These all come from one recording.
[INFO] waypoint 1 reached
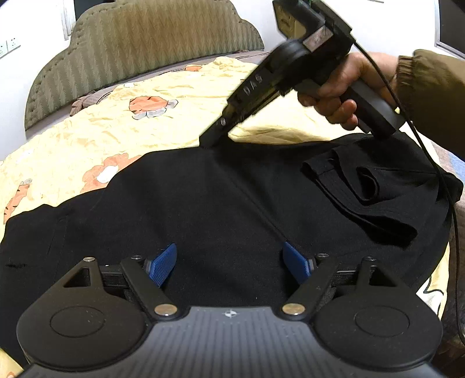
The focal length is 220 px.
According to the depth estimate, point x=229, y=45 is 61.7 inches from the camera.
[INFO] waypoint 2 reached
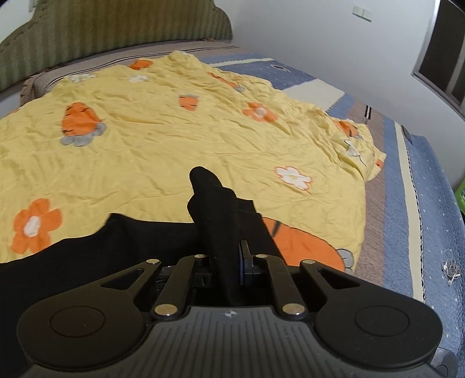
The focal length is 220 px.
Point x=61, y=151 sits 11.9 inches from the camera.
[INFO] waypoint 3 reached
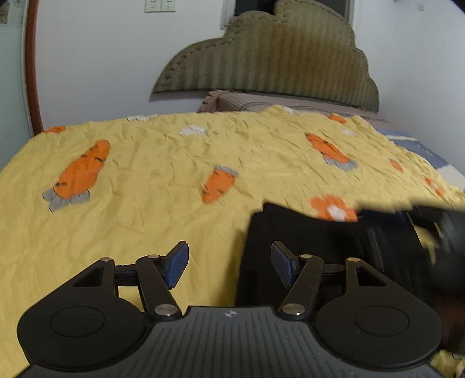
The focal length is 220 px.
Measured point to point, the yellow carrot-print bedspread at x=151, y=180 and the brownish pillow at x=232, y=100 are 34.4 inches apart.
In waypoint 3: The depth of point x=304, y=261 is 3.9 inches.
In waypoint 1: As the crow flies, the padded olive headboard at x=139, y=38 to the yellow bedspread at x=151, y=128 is 46.4 inches.
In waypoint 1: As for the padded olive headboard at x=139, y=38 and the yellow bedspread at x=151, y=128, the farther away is the padded olive headboard.
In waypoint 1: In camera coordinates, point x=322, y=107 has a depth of 7.9 inches.
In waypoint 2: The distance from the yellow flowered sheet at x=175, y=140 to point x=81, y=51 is 44.2 inches.
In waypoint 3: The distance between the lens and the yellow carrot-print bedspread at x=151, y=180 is 13.2 inches.
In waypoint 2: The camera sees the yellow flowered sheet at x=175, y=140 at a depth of 14.9 inches.
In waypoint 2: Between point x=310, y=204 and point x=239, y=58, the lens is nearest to point x=310, y=204.
